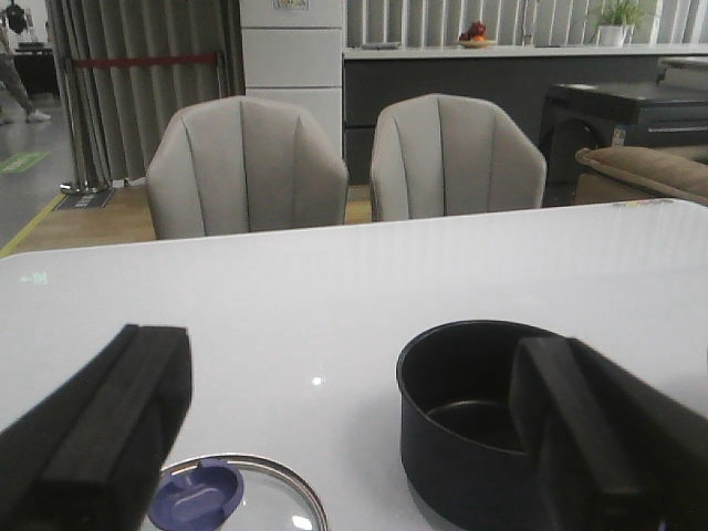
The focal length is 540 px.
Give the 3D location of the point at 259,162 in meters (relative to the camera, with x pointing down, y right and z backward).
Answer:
(-0.195, -0.228, -1.306)

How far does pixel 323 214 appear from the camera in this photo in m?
1.290

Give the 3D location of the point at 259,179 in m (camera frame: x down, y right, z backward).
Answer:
(-0.153, -0.229, -1.312)

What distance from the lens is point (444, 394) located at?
0.514m

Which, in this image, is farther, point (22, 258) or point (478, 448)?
point (22, 258)

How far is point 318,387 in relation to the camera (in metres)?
0.543

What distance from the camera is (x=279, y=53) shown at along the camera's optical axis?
265.0 cm

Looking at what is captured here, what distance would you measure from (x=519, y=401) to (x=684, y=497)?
38mm

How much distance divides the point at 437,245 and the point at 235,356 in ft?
1.348

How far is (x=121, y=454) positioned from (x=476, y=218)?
0.959 m

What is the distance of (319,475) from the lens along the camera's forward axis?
1.450 ft

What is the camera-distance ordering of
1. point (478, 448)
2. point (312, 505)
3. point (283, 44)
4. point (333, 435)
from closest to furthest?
point (478, 448), point (312, 505), point (333, 435), point (283, 44)

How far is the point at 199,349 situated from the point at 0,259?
42.5 cm

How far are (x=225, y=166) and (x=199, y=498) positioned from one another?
3.293ft

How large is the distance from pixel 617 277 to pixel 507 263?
151 millimetres

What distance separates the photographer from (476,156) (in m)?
1.384

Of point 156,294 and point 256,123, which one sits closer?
point 156,294

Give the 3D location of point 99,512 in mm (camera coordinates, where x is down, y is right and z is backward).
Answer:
(36, -34, -73)

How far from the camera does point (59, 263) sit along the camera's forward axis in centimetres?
80.7

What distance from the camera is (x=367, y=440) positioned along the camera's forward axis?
1.554ft

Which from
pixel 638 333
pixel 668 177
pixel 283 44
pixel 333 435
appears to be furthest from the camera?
pixel 283 44

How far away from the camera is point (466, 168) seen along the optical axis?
1.390m

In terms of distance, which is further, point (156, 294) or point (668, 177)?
point (668, 177)
